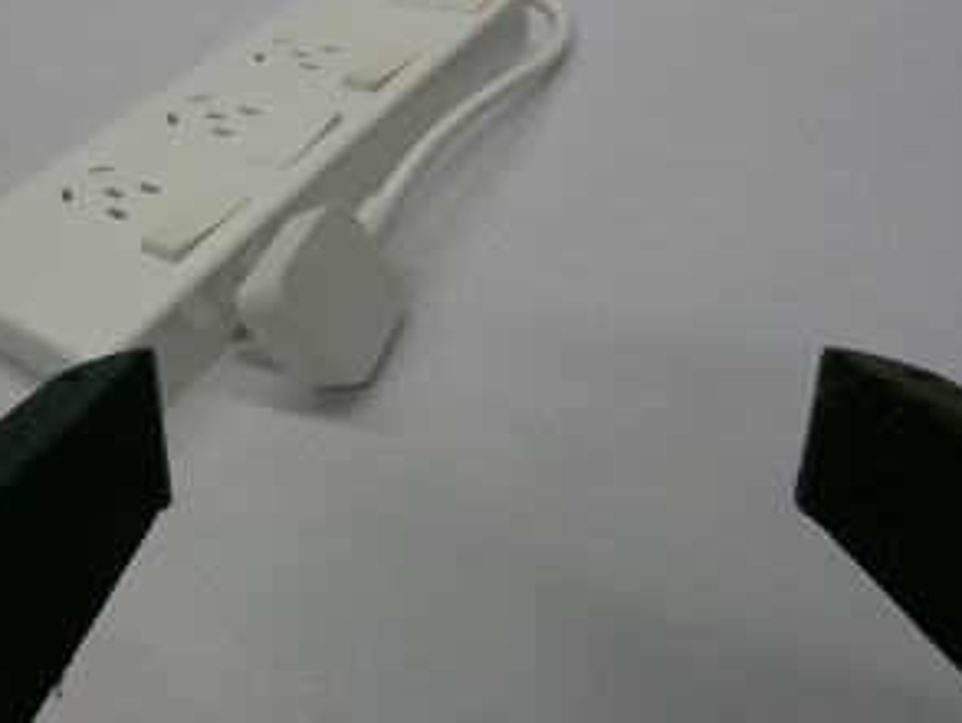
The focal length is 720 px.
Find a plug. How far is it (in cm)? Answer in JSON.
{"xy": [316, 300], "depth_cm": 16.2}
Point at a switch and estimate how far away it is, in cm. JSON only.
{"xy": [372, 73], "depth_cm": 23.0}
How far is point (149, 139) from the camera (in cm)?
22.6
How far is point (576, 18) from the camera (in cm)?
29.7
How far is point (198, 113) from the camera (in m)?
0.23
